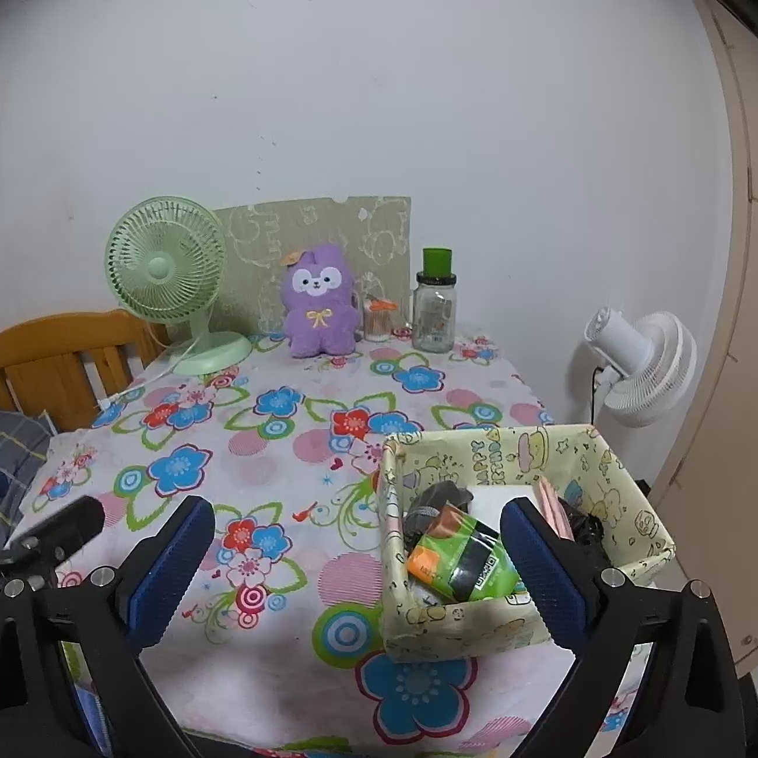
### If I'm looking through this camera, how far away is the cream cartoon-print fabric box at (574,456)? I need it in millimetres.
288mm

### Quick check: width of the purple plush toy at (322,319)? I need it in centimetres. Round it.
13cm

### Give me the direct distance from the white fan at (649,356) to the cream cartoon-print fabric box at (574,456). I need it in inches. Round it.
21in

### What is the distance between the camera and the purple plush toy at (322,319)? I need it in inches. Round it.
24in

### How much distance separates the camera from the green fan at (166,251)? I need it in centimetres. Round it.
46cm

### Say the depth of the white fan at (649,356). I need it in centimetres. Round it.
58cm

